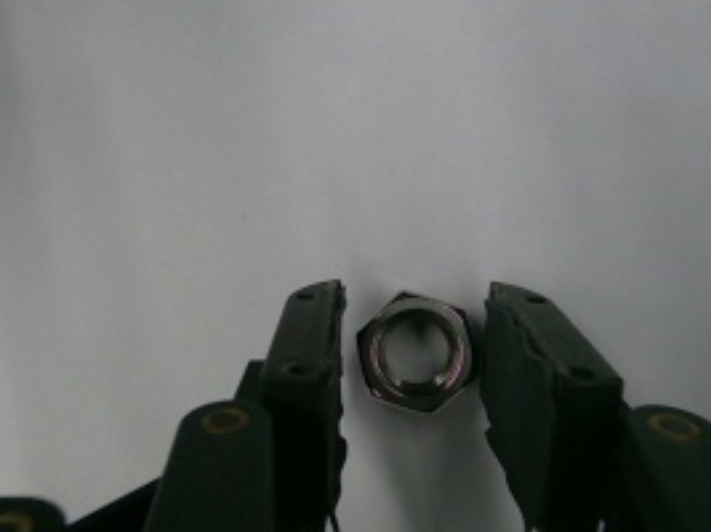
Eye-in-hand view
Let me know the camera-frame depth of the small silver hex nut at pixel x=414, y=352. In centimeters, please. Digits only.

11.6

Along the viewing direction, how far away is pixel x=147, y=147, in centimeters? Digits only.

12.8

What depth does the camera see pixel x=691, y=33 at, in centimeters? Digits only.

11.7

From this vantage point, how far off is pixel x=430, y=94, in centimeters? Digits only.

12.2

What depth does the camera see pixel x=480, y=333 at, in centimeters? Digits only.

11.6

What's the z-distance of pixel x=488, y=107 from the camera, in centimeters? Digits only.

12.0

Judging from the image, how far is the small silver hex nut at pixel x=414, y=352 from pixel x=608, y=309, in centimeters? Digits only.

3.9

